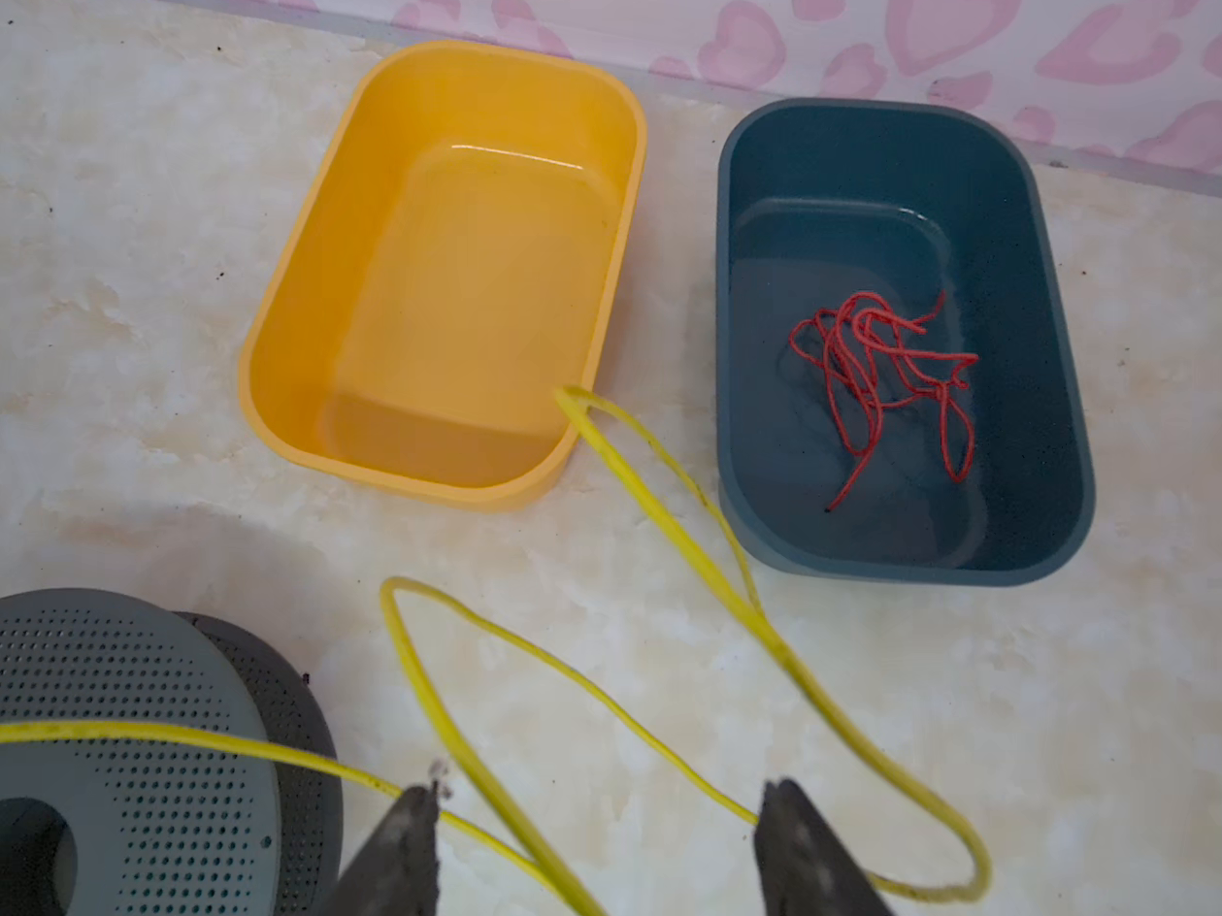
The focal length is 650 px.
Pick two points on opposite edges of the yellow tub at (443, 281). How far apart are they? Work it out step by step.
Physical size ≈ 17.1 cm
Edge pixels: (295, 225), (610, 310)
Size in pixels = √((610 − 295)² + (310 − 225)²) = 326 px
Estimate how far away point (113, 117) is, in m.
0.436
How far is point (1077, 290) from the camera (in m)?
0.393
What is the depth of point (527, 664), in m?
0.321
